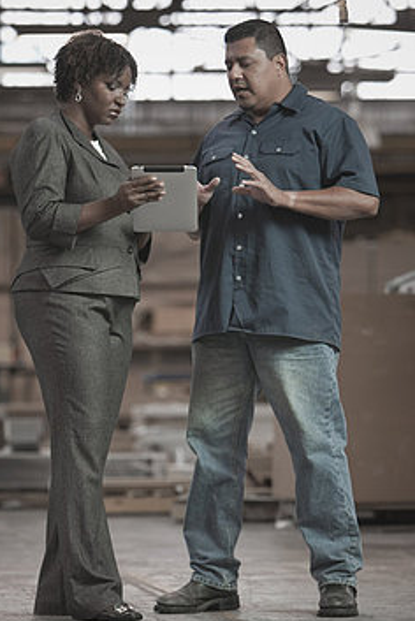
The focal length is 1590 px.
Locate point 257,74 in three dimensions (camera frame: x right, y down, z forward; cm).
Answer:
(15, -71, 484)

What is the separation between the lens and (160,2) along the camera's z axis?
2000cm

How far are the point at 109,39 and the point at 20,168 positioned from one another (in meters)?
0.47

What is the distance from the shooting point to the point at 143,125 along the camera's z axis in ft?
64.4

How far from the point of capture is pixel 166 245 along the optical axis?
16.8 metres

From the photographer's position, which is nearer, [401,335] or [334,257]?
[334,257]

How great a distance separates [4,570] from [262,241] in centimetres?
219

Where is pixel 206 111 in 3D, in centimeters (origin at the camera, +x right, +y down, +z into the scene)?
(-1, -242, 1949)

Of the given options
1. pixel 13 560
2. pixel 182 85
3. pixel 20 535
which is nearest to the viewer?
pixel 13 560

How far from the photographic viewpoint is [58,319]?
457 centimetres

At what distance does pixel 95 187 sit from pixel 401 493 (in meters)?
4.10

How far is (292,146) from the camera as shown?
482 centimetres

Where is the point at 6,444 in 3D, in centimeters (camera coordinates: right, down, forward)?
(-142, 94, 1113)

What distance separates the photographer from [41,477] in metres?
10.5

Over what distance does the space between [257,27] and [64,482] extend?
1491mm

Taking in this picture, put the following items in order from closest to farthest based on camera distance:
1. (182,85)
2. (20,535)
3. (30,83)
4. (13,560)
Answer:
1. (13,560)
2. (20,535)
3. (30,83)
4. (182,85)

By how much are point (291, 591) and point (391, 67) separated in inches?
408

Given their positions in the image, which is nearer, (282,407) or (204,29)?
(282,407)

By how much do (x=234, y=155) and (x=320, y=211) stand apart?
12.1 inches

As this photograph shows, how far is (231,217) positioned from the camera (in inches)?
191

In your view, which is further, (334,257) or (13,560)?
(13,560)

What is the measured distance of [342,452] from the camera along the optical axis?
4858mm

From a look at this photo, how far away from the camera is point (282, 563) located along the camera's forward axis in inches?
255
